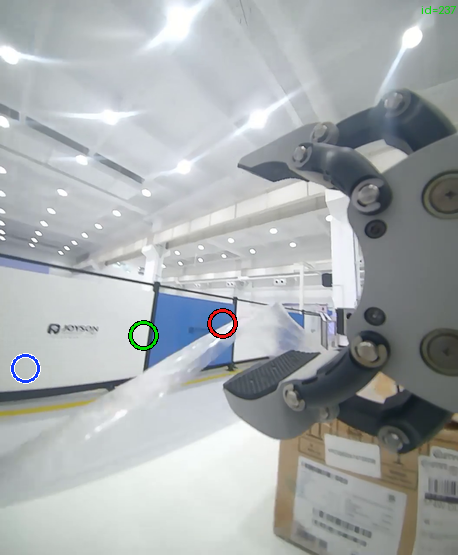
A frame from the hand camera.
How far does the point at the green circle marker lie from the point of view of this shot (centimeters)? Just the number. 232
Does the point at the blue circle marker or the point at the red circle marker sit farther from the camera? point at the red circle marker
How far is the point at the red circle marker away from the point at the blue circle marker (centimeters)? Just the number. 231
